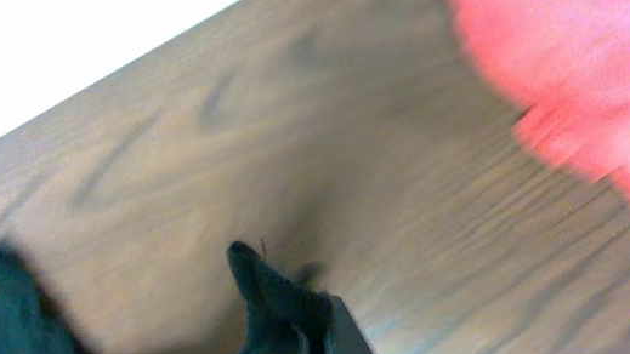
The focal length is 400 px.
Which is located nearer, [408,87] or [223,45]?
[408,87]

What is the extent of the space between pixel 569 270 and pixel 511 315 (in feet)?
0.15

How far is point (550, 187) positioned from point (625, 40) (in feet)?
0.32

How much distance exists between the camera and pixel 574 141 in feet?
0.83

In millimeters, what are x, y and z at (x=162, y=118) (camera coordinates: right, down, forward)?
(-130, -50, 335)

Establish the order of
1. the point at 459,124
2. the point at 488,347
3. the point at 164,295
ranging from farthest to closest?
1. the point at 164,295
2. the point at 459,124
3. the point at 488,347

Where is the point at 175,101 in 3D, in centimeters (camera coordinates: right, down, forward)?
(-11.8, -6.4, 33.5)

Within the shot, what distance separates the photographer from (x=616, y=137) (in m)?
0.24

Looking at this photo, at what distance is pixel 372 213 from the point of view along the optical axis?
0.28 metres

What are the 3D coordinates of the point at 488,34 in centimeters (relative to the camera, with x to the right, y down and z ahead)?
(12.0, -9.8, 27.3)

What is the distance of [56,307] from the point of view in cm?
32.6

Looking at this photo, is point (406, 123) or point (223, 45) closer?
point (406, 123)

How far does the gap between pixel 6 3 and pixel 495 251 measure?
0.34 metres

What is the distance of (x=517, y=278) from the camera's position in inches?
9.88

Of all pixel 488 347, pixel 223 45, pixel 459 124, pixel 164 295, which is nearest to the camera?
pixel 488 347

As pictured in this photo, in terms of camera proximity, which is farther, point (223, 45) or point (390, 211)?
point (223, 45)

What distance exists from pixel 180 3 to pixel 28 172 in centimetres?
21.5

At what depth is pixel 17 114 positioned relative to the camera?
1.116 ft

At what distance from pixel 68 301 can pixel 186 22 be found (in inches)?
9.94

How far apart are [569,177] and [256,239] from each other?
0.22 metres

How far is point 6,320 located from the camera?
1.067 ft

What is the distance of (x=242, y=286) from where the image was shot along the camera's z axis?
0.942 ft

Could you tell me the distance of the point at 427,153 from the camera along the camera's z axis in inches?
10.99
